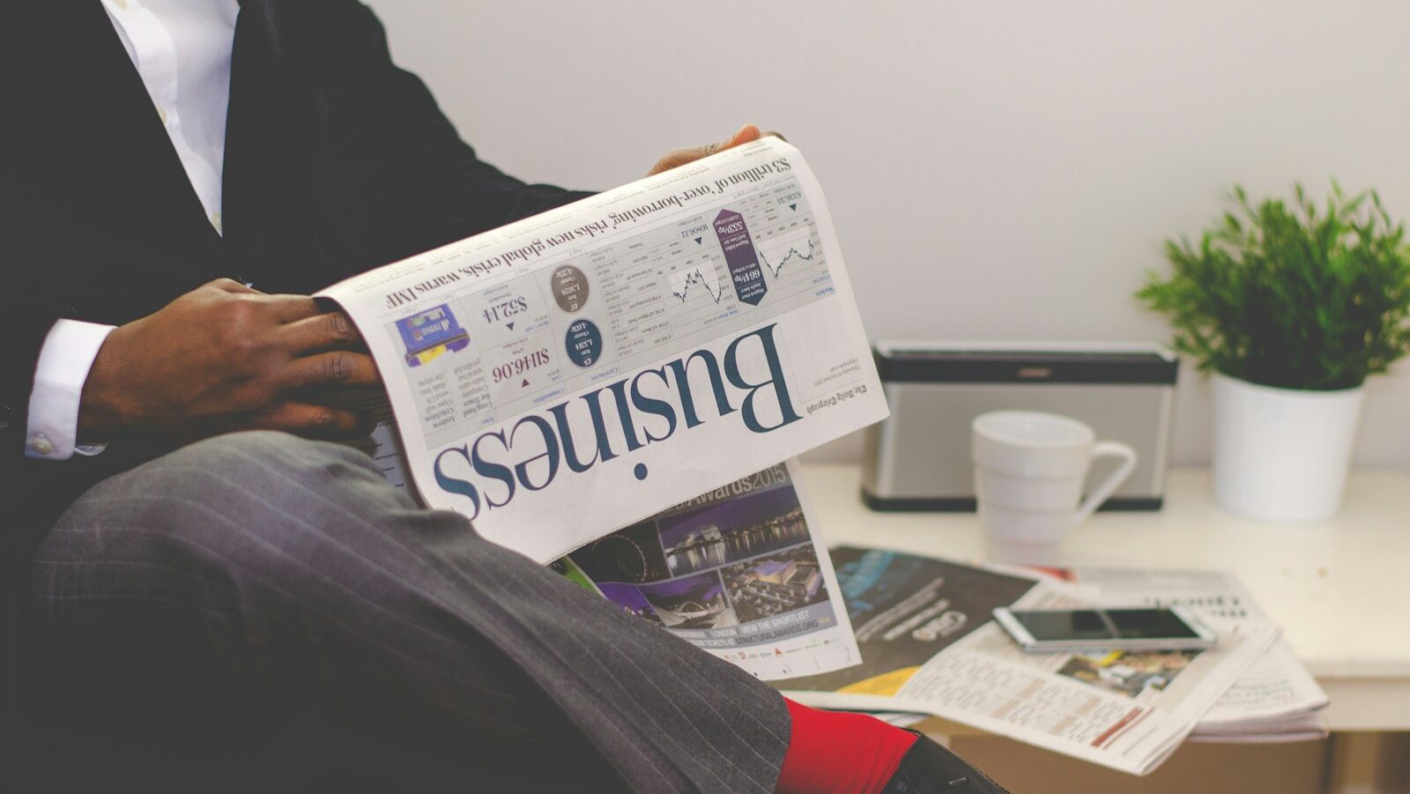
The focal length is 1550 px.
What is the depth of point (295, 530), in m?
0.790
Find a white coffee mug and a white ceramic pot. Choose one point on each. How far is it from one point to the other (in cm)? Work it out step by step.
White coffee mug: pixel (1036, 479), depth ≈ 117.5 cm
White ceramic pot: pixel (1282, 448), depth ≈ 127.5 cm
Gap in the image plane ≈ 22.4 cm
Depth gap = 127.5 - 117.5 = 10.0 cm
Straight-line distance = √(gap in the image plane² + depth gap²) = √(22.4² + 10.0²) = 24.5 cm
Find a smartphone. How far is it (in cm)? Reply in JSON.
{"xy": [1104, 629], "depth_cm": 108.9}
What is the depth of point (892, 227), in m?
1.356
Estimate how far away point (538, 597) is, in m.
0.832
